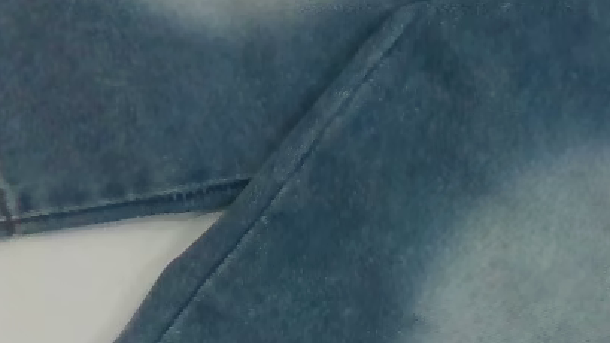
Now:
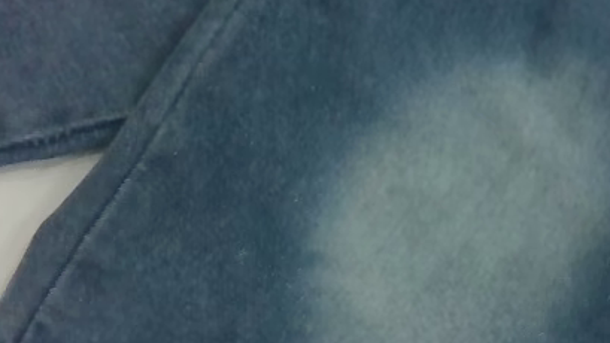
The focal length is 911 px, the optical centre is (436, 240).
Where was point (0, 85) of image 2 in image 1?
[146, 135]
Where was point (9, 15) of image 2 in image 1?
[162, 73]
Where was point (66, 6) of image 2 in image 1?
[212, 68]
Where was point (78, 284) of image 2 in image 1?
[194, 325]
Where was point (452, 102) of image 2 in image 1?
[561, 182]
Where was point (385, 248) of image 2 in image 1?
[483, 319]
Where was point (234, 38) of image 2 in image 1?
[361, 107]
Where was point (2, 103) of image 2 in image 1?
[146, 152]
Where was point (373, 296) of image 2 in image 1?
out of view
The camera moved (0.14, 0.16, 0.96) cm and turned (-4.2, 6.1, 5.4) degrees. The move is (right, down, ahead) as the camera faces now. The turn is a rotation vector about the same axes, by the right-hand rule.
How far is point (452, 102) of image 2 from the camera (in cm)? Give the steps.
Match in image 1: (561, 182)
Lens distortion: small
With the camera's turn undone = (561, 182) rotated by (4.2, -6.1, -5.4) degrees = (455, 108)
Shift in y = 108 − 102 = 6 px, too small to triangulate
Estimated depth ≈ 36.6 cm
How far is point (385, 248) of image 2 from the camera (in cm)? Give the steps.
Match in image 1: (483, 319)
Lens distortion: small
With the camera's turn undone = (483, 319) rotated by (4.2, -6.1, -5.4) degrees = (390, 252)
Shift in x = 390 − 385 = 5 px, too small to triangulate
Estimated depth ≈ 34.6 cm
